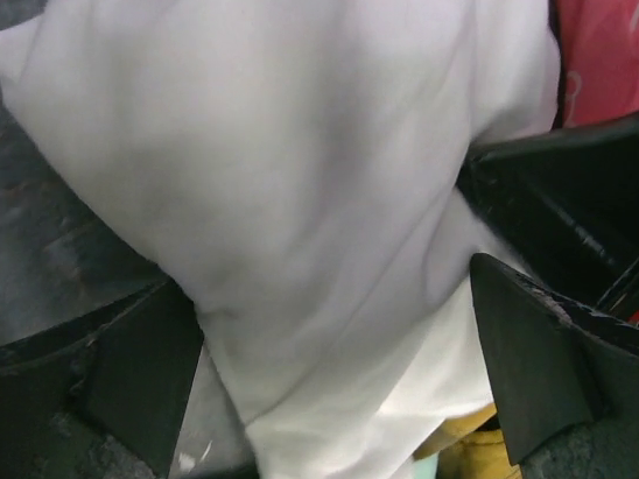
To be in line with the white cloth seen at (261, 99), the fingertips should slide 2 centimeters to the left.
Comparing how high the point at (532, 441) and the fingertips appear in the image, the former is lower.
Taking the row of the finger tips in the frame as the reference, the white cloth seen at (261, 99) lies above it.
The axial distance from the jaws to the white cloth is 1 centimeter.
